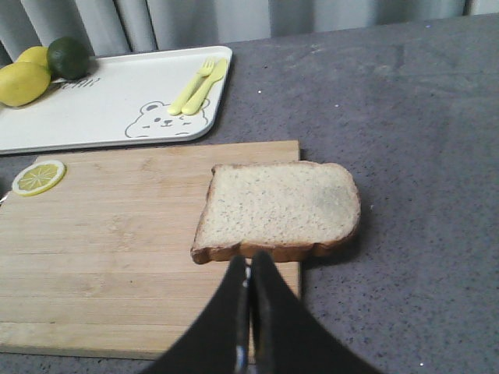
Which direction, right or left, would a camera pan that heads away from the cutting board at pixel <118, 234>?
right
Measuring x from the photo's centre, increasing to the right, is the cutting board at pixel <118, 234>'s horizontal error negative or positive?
negative
